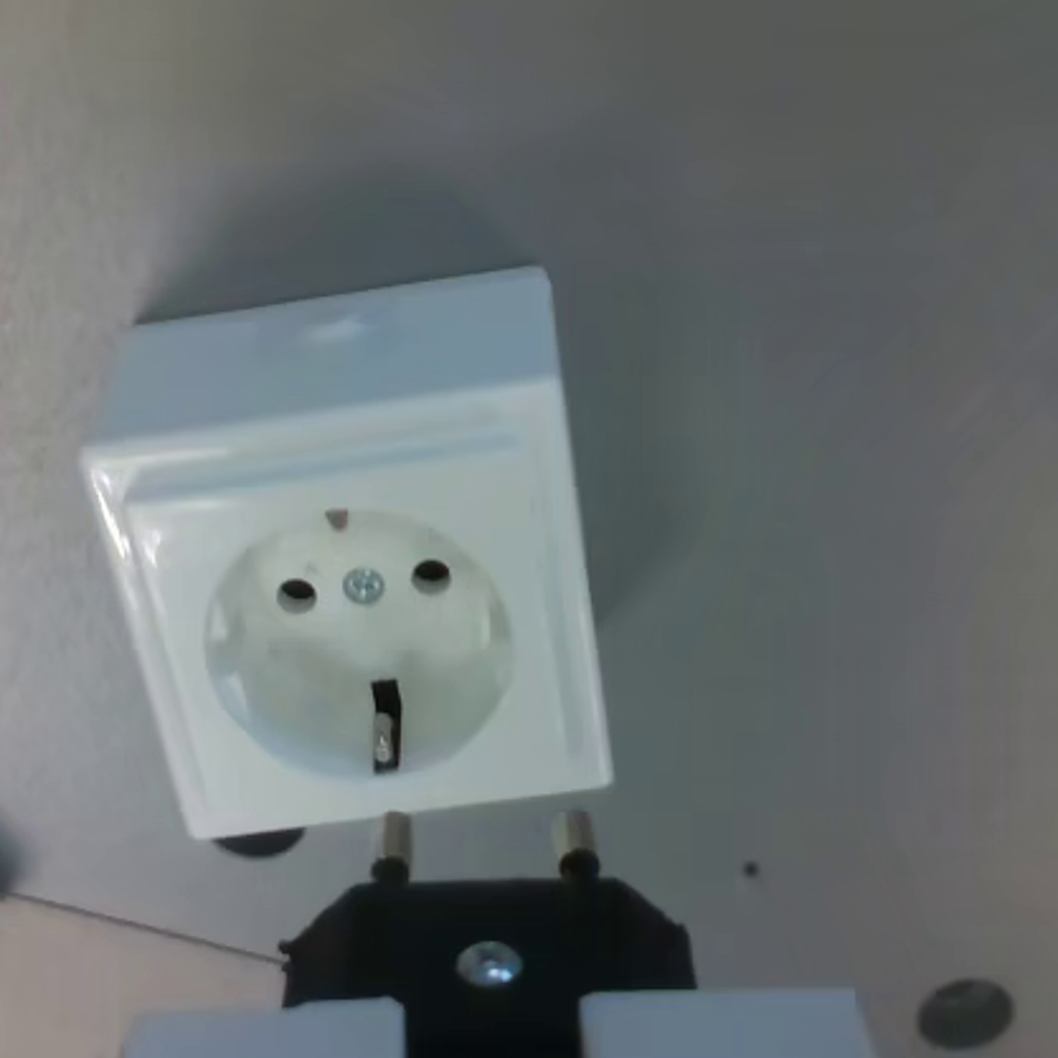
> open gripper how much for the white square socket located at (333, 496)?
5.9 cm.
